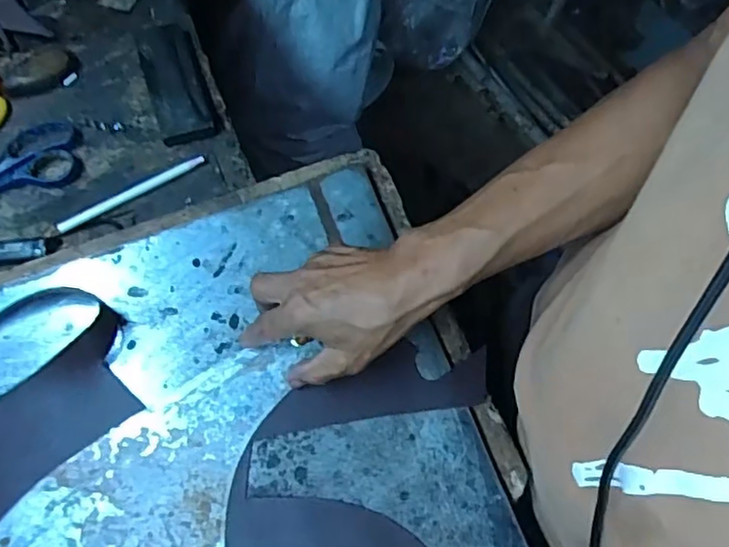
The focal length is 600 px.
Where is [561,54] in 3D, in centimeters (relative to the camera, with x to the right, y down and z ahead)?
(52.0, -57.8, 159.5)

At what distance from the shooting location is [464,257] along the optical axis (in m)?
0.388

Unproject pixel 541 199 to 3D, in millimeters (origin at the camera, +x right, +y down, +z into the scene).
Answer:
(112, -47, 382)

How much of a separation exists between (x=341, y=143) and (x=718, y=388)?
1124 mm

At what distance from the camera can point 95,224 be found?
21.77 inches

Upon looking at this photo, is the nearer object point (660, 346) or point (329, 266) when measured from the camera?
point (660, 346)

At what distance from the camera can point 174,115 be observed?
0.588 m

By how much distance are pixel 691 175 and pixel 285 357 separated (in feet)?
1.023

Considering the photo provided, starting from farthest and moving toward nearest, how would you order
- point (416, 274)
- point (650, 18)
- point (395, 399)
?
point (650, 18)
point (395, 399)
point (416, 274)

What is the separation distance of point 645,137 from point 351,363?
0.233m

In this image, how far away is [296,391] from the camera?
0.461 m

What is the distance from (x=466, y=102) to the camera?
1697 millimetres

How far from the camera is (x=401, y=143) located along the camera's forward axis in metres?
1.685

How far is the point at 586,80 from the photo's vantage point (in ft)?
5.224

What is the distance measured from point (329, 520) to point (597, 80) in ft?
4.856

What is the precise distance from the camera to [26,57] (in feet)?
2.082

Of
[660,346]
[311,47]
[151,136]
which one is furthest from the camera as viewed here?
[311,47]

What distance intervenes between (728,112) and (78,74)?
60.2 centimetres

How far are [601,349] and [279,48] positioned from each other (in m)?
0.968

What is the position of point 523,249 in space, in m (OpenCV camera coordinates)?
(0.104, -0.016, 0.393)

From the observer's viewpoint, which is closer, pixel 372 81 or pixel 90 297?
pixel 90 297

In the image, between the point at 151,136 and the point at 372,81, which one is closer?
the point at 151,136

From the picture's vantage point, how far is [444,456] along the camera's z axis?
1.454 feet
